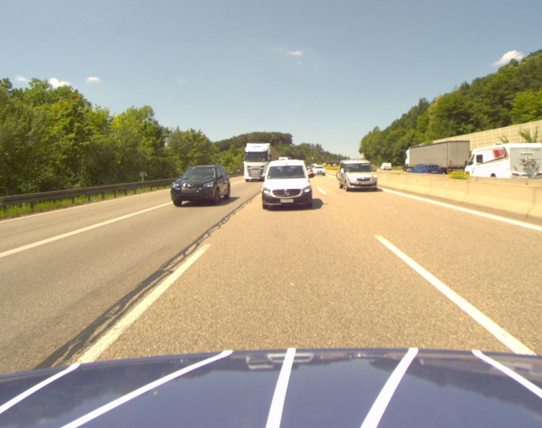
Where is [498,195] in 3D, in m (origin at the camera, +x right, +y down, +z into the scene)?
(6.95, -0.57, 10.62)

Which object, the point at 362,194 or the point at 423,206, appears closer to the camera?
the point at 423,206

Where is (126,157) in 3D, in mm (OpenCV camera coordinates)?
(-14633, -5890, 37340)

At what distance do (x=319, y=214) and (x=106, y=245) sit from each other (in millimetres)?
6419

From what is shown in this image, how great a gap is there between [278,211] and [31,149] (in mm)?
17983

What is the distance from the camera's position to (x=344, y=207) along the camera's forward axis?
44.0 feet

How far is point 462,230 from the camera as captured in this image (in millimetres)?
8262

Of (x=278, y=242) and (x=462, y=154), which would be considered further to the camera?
(x=462, y=154)

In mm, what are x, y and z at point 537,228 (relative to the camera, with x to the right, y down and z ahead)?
(6367, 325, 8332)

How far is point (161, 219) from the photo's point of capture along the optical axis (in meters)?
12.0

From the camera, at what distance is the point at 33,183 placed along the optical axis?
66.2ft

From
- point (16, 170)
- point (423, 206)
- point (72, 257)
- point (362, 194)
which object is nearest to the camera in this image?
point (72, 257)

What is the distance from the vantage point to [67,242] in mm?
8956

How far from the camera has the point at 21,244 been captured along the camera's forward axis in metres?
9.00

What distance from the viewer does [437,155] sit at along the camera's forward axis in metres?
41.6

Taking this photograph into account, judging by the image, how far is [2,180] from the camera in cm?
2061

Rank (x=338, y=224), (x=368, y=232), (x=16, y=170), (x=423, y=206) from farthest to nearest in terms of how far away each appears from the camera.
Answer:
(x=16, y=170), (x=423, y=206), (x=338, y=224), (x=368, y=232)

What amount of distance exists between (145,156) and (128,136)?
10.4ft

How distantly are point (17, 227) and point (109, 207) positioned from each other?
15.9 feet

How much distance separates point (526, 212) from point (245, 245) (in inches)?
292

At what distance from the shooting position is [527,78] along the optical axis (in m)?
64.1

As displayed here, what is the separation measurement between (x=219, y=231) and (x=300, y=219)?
106 inches

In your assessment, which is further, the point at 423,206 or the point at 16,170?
the point at 16,170
